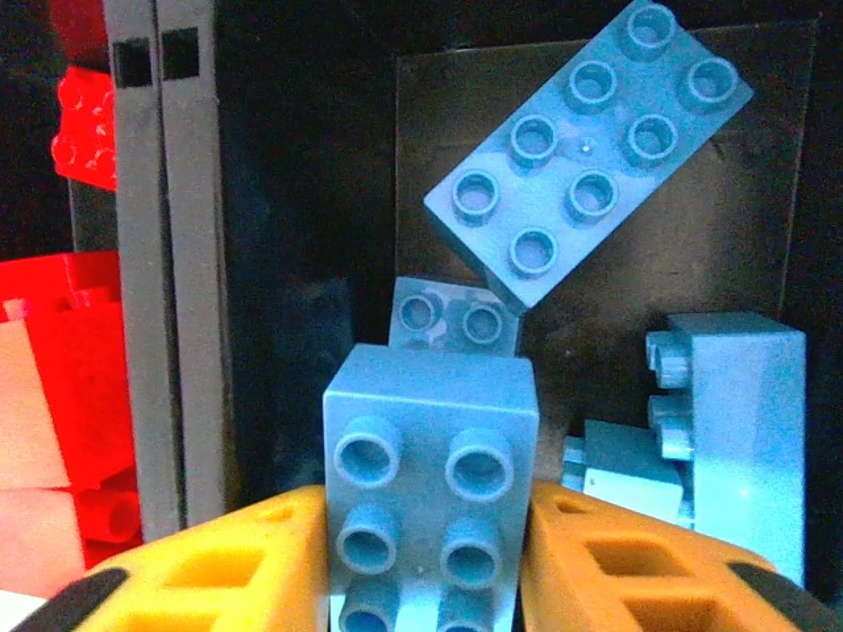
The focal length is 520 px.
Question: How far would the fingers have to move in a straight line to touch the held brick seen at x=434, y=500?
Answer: roughly 14 mm

